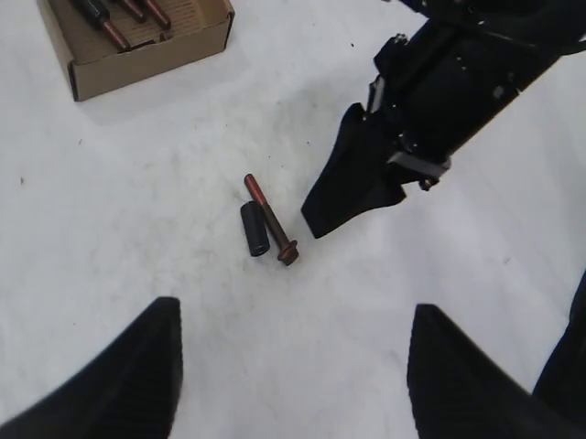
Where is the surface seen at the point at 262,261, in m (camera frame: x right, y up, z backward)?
(-0.025, -0.049, -0.363)

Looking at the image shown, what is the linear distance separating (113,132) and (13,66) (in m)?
0.095

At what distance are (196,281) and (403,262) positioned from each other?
17.8 cm

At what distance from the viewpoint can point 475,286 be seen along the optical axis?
1.325 feet

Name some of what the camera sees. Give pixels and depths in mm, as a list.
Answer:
- box [136,57]: 358 mm
- bolt [269,220]: 364 mm

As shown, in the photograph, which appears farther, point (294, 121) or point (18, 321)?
point (294, 121)

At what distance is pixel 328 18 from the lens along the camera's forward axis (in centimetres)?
49.1

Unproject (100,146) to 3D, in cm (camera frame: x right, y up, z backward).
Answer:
(-15.6, 4.3, -36.7)

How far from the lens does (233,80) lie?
42.6cm

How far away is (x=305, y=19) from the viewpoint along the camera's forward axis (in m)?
0.480

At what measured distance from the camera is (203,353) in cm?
32.0

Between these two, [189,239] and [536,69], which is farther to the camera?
[189,239]

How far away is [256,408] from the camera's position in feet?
1.031

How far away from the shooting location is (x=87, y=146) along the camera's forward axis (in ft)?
1.193

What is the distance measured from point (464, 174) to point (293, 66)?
0.203 metres

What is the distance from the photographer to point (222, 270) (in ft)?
1.148

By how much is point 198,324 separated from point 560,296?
33.0 cm
